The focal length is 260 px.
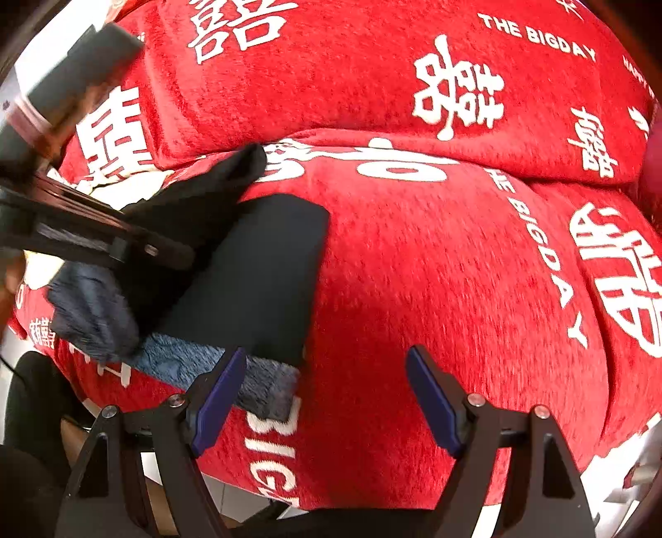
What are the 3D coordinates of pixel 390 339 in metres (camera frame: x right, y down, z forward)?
(0.045, 0.040, 0.172)

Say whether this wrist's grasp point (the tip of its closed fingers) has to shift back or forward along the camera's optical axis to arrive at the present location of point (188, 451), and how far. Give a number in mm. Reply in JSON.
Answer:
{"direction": "back", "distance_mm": 77}

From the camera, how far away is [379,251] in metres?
0.214

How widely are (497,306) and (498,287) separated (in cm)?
1.9

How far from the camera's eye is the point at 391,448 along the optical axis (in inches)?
5.33

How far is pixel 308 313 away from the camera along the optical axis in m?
0.185

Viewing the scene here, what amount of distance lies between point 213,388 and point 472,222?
26.2cm

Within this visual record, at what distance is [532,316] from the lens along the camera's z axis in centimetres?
16.0

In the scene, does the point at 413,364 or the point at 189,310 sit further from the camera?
the point at 189,310

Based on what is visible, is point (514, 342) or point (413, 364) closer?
point (413, 364)

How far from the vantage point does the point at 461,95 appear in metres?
0.297

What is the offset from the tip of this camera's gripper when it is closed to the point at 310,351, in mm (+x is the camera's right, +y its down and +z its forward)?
(-12, 13, 46)

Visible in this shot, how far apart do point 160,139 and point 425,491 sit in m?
0.764

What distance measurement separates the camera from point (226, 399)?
8.6 cm

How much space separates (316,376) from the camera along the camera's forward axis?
0.166 m

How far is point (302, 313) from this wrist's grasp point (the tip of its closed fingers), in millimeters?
57

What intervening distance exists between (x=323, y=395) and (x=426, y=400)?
8.9 centimetres

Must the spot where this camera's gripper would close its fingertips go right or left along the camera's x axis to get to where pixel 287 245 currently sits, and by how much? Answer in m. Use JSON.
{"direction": "left", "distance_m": 0.033}

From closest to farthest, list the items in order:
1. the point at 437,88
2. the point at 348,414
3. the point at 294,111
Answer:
the point at 348,414 → the point at 437,88 → the point at 294,111

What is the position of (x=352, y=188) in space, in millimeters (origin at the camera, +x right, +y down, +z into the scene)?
(31, -107, 280)

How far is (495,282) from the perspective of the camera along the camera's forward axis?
0.183 metres

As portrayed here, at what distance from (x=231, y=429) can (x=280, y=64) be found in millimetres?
509

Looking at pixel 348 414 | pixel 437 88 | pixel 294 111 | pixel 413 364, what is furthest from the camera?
pixel 294 111

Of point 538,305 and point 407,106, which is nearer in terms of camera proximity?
point 538,305

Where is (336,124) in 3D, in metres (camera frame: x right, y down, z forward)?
(0.019, -0.276, 0.389)

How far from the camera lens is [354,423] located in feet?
0.483

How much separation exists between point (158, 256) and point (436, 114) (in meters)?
0.445
